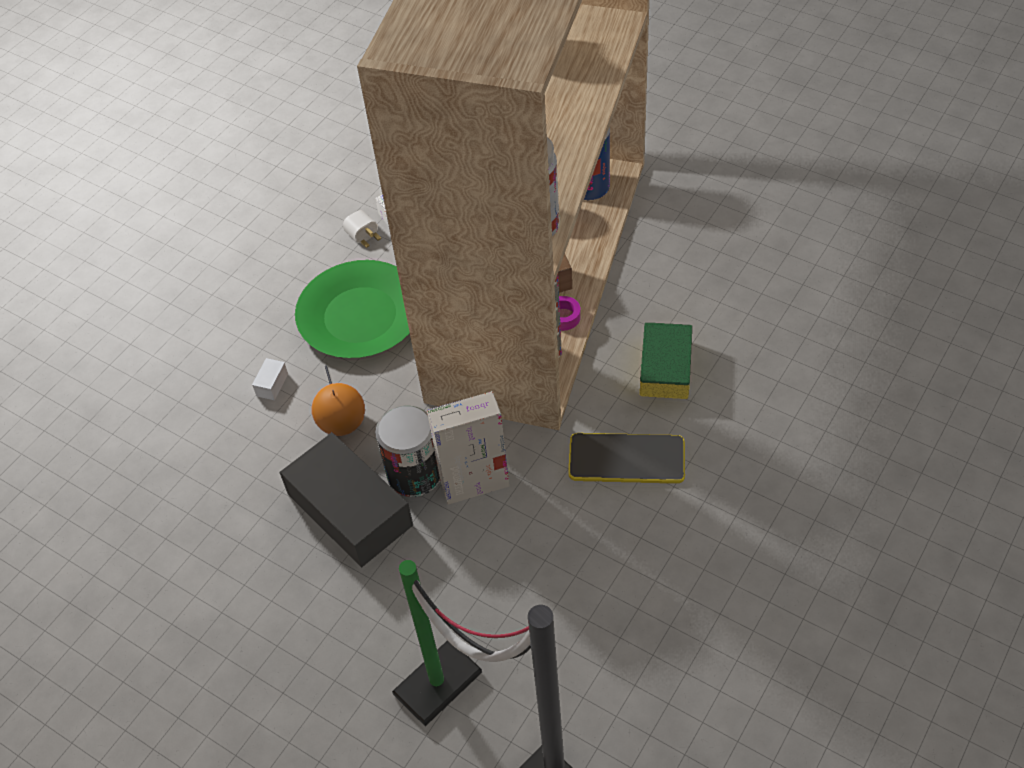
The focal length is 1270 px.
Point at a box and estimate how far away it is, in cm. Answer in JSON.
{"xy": [347, 499], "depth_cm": 159.4}
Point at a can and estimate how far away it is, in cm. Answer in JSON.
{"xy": [408, 451], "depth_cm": 157.0}
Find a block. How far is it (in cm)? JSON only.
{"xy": [270, 379], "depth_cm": 175.3}
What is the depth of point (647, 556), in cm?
158.3
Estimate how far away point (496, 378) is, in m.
1.650
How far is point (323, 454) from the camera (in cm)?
163.7
